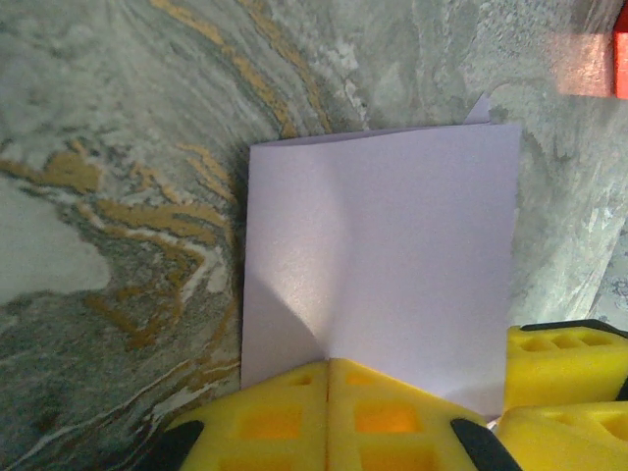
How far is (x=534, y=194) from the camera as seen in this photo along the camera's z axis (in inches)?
6.62

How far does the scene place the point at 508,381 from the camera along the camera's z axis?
0.134 meters

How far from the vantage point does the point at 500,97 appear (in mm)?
113

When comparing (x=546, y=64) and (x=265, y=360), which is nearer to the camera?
(x=265, y=360)

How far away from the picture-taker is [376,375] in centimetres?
7.9

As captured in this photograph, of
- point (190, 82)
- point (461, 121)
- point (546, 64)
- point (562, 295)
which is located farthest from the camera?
point (562, 295)

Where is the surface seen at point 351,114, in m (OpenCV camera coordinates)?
(0.006, -0.022, 0.071)

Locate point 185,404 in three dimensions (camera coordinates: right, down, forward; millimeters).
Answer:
(-23, 29, 66)

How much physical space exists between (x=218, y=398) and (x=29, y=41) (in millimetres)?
60

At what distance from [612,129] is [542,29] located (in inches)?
6.67

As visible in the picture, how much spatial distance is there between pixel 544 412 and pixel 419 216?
69 mm

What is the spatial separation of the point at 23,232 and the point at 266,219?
0.105ft

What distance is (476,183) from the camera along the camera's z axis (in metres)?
0.106

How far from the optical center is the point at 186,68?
48mm

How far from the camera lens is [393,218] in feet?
0.287

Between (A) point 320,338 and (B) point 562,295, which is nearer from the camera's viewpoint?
(A) point 320,338

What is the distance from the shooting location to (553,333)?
151 mm
